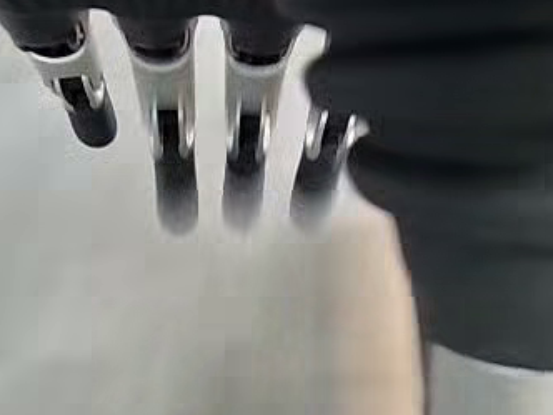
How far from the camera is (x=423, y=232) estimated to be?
6.0 centimetres

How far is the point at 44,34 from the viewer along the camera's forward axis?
0.371 ft

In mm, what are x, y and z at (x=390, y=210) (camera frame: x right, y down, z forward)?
(13, 1, 62)

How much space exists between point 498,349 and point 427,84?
0.097ft

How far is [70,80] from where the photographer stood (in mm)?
152

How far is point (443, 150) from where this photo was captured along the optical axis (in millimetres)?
56

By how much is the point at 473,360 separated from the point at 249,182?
0.506 ft

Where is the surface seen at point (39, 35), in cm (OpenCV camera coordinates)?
(-5.1, -3.6, 11.4)

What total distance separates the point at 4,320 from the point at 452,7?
2.283 feet

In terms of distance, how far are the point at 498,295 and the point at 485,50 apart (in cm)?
2.4

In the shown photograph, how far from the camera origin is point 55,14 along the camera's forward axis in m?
0.097

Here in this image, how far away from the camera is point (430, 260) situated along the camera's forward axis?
6.1 cm

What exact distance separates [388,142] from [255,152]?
0.137m

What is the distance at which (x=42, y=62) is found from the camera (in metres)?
0.138

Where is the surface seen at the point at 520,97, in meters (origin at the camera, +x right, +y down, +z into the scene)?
(0.020, -0.009, 0.049)

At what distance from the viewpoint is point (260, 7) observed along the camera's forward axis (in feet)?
0.249

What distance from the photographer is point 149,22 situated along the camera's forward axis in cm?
8.9
